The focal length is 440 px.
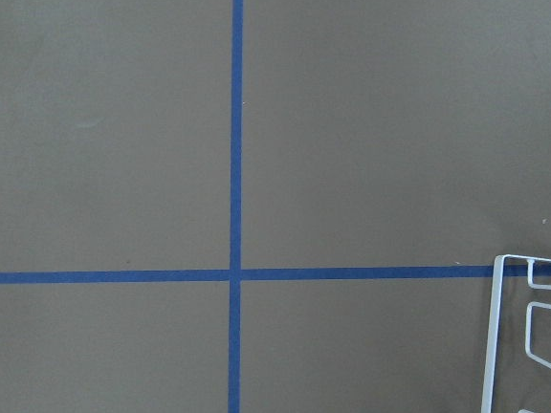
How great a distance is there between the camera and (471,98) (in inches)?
16.43

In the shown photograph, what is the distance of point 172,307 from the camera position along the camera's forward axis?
15.69 inches

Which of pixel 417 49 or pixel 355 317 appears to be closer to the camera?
pixel 355 317

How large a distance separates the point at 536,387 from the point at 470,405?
59 mm

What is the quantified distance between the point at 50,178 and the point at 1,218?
0.058 metres

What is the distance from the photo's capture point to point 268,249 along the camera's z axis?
40.3 cm

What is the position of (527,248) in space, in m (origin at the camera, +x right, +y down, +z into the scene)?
(0.225, 0.037, 0.397)

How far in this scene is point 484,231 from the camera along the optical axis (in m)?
0.400

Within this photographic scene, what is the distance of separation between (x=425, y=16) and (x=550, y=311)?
29.5 centimetres

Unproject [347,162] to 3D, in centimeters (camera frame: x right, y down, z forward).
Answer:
(6.7, -4.1, 41.2)

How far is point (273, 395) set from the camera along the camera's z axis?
0.386m

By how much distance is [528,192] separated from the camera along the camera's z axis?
0.404m

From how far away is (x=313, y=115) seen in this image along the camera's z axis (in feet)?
1.377

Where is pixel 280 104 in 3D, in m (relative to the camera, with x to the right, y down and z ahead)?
(0.005, -0.097, 0.422)

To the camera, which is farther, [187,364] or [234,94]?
[234,94]

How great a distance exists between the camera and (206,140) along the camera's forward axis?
16.50 inches

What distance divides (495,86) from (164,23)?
32.4 centimetres

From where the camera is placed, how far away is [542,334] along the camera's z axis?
0.386m

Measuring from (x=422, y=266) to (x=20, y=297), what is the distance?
0.366m

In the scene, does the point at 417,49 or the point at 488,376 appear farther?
the point at 417,49

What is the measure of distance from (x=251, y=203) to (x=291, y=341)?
0.129 meters
